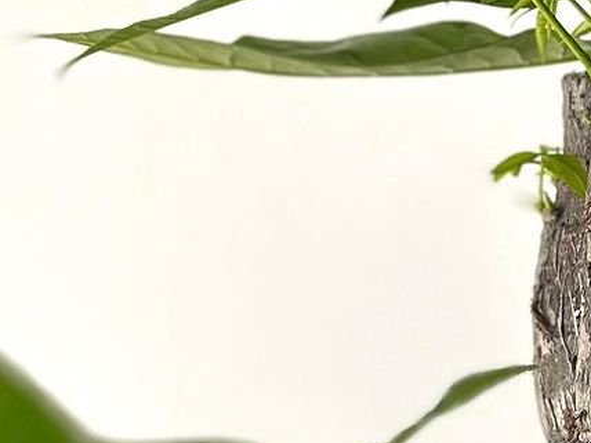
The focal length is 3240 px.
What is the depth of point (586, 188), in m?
0.972
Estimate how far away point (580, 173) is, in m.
0.973
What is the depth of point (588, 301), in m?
0.967
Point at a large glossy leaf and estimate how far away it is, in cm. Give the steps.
Position in the image: (347, 54)
Endpoints: (53, 35), (568, 54)
Size in the image = sqrt((568 - 53)**2 + (54 - 35)**2) = 515 px
True size ~ 16.5 cm
Depth = focal length * true size / size in the image = 3240 * 16.5 / 515 = 103.8 cm
